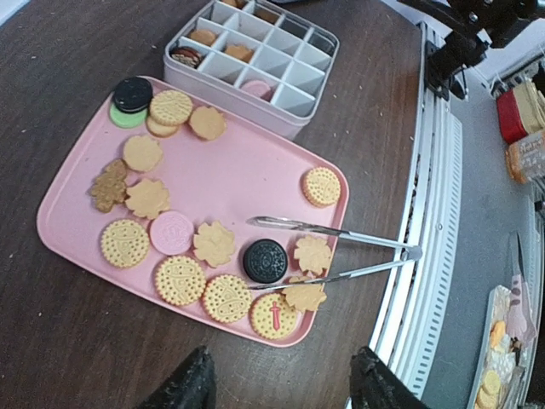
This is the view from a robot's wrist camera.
closest to cam between point column 125, row 214 and point column 388, row 280?
Point column 125, row 214
Between point column 356, row 97 and point column 128, row 164, what's closest to the camera?
Point column 128, row 164
dist point column 98, row 205 to point column 356, row 97?
About 38.2 centimetres
Determine whether point column 98, row 205 or point column 456, row 182 is closer to the camera.
Point column 98, row 205
What is the distance between the camera and point column 119, row 318?
About 23.4 centimetres
